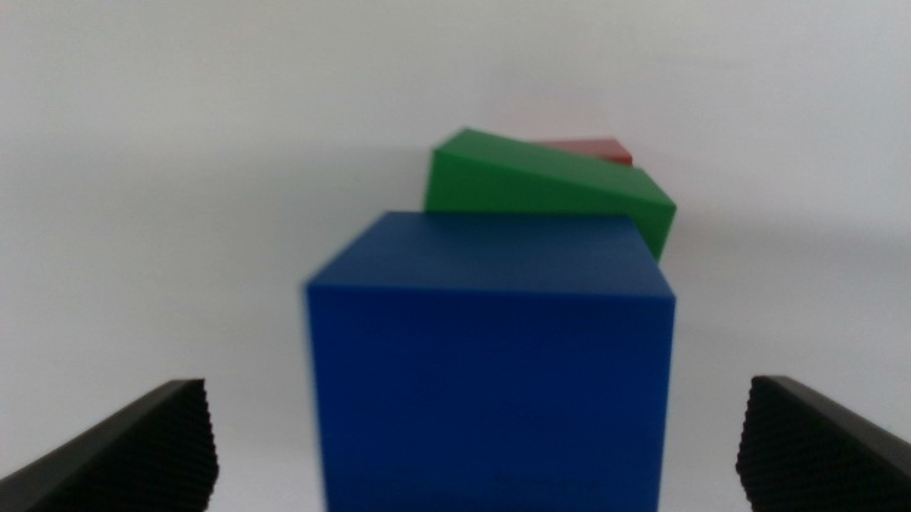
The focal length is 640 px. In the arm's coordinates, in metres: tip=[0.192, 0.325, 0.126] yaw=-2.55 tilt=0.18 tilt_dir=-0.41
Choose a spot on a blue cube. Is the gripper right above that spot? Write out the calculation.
Blue cube: pixel (491, 317)
Going straight down, the gripper lands at: (487, 419)
Error right in the image ≈ 0.000 m
Error up in the image ≈ 0.020 m
Image right, in the arm's axes = (cos(yaw), sin(yaw)) = (cos(-2.55), sin(-2.55)) = (-0.830, -0.558)
Image up, in the arm's axes = (-sin(yaw), cos(yaw)) = (0.558, -0.830)
Move = error right * image right + error up * image up = 0.000 * (-0.830, -0.558) + 0.020 * (0.558, -0.830) = (0.011, -0.017) m
New position = tip + move = (0.192, 0.325) + (0.011, -0.017) = (0.203, 0.308) m
Distance to move = sqrt(0.011^2 + (-0.017)^2) = 0.02025 m
Lined up (within 0.02 m)? 0.02025 >= 0.02, so no
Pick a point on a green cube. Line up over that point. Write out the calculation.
Green cube: pixel (498, 175)
Going straight down, the gripper lands at: (487, 419)
Error right in the image ≈ 0.000 m
Error up in the image ≈ 0.042 m
Image right, in the arm's axes = (cos(yaw), sin(yaw)) = (cos(-2.55), sin(-2.55)) = (-0.830, -0.558)
Image up, in the arm's axes = (-sin(yaw), cos(yaw)) = (0.558, -0.830)
Move = error right * image right + error up * image up = 0.000 * (-0.830, -0.558) + 0.042 * (0.558, -0.830) = (0.023, -0.035) m
New position = tip + move = (0.192, 0.325) + (0.023, -0.035) = (0.215, 0.290) m
Distance to move = sqrt(0.023^2 + (-0.035)^2) = 0.042 m
Lined up already (within 0.02 m)? 0.042 >= 0.02, so no
